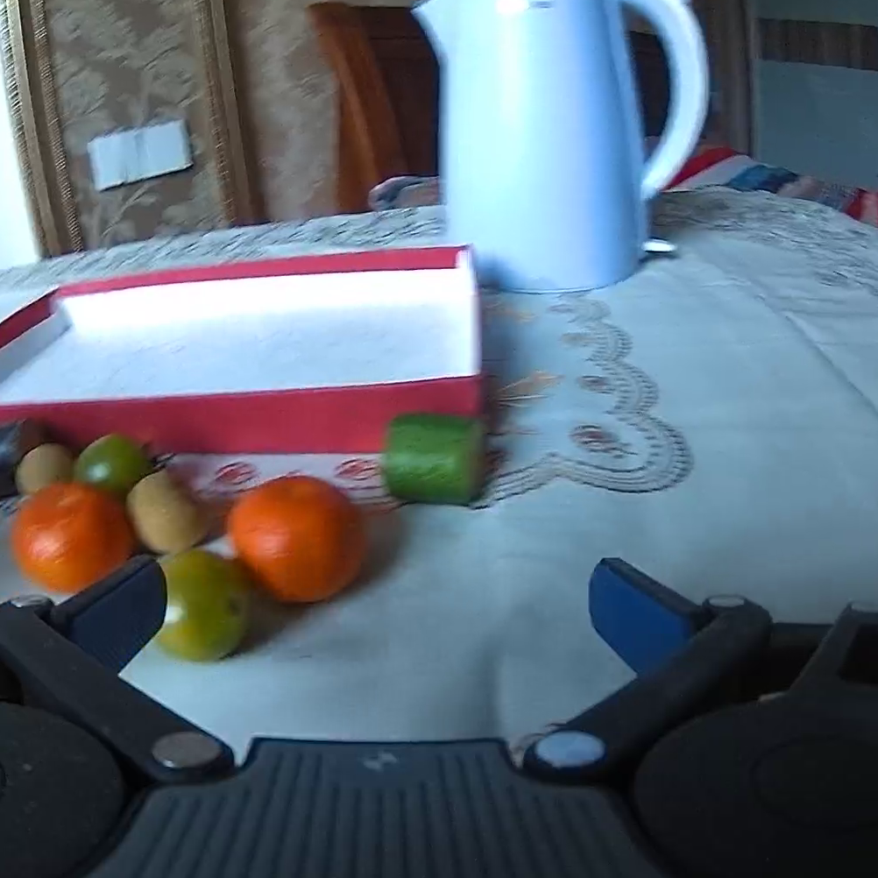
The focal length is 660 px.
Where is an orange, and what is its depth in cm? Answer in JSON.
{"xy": [298, 537], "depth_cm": 18.9}
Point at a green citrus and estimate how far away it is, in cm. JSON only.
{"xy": [201, 606], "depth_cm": 16.9}
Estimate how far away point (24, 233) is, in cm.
97.2
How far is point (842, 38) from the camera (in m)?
2.320
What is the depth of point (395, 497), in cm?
23.6
